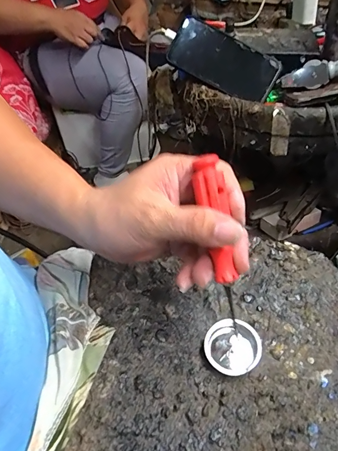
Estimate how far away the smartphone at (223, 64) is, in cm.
50.5
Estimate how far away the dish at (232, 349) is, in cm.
28.5
